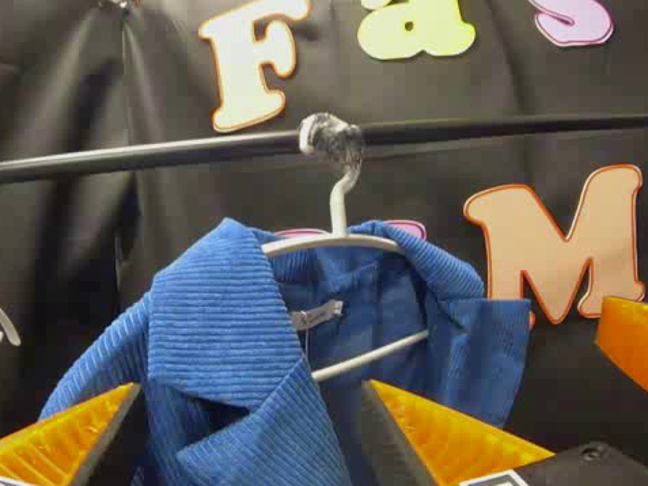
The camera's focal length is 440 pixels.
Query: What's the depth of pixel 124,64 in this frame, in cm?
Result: ~94.2 cm.
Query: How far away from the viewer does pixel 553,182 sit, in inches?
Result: ~27.3 in.
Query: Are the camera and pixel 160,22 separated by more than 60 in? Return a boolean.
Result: False
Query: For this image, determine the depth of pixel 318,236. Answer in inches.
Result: ~9.8 in.
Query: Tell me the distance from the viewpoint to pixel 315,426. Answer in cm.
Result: ~16.4 cm.
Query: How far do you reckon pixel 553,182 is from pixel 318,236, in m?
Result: ~0.616 m.
